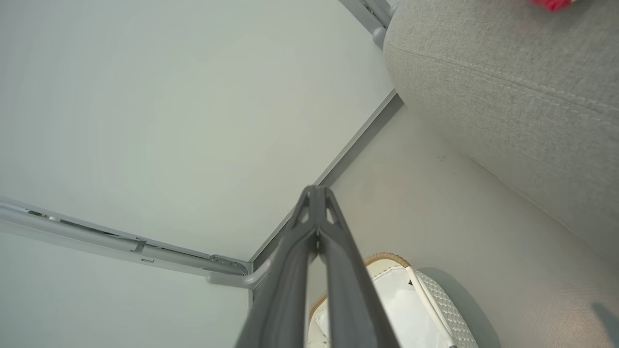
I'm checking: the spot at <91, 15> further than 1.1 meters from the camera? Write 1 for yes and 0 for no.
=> 0
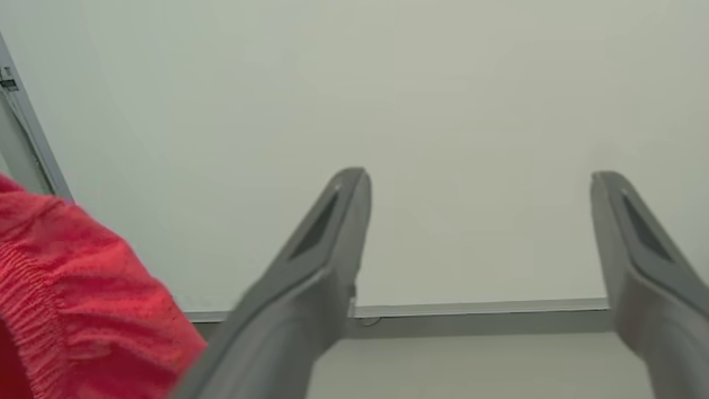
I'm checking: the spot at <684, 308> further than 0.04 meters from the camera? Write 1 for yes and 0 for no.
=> 1
